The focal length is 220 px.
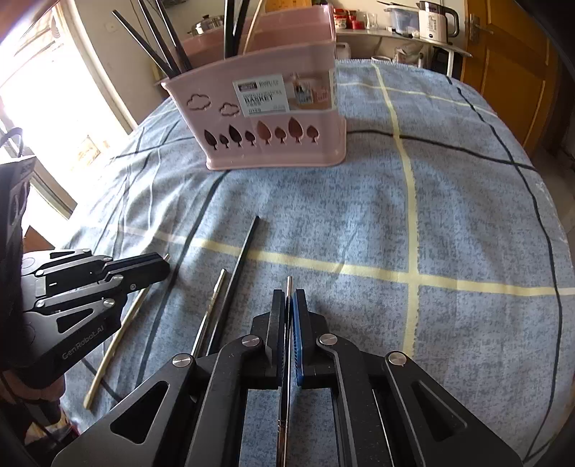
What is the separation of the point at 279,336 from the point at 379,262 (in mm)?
81

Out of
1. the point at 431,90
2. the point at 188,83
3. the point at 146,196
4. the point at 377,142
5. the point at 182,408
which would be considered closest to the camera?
the point at 182,408

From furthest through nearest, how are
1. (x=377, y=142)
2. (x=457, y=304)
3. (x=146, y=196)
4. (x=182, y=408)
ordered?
1. (x=146, y=196)
2. (x=377, y=142)
3. (x=457, y=304)
4. (x=182, y=408)

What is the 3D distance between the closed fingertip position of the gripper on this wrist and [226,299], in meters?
0.04

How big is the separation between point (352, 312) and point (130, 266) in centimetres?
15.3

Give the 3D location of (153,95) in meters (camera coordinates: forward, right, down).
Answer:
(1.038, -0.884, -0.975)

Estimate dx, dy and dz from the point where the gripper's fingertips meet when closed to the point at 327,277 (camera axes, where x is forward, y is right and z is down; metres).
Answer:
(0.005, 0.024, -0.014)

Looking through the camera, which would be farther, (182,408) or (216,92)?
(216,92)

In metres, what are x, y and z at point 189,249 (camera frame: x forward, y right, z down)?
(0.168, -0.078, 0.007)

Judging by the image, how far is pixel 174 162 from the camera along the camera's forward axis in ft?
0.80

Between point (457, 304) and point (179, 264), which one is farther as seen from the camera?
point (179, 264)

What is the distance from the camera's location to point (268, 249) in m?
0.15

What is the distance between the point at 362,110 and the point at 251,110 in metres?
0.15

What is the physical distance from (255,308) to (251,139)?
0.14 meters

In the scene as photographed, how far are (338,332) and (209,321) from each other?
8.3cm

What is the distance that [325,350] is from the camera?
71mm

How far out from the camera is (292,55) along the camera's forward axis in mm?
106

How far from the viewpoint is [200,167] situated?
0.730 feet

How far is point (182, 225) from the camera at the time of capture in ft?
0.60

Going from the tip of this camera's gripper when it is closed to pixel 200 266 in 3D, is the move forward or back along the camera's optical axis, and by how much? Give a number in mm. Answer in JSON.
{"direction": "forward", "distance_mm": 27}

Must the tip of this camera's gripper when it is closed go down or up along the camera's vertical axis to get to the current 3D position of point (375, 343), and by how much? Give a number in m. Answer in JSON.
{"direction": "down", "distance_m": 0.020}

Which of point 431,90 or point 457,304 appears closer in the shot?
point 457,304

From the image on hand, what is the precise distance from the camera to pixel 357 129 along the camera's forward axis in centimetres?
20.5

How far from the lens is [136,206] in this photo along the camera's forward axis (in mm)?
216

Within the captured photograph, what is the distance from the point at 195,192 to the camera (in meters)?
0.20

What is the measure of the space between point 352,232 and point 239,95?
0.13m

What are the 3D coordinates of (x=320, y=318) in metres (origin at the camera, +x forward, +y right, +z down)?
(0.096, 0.016, 0.035)
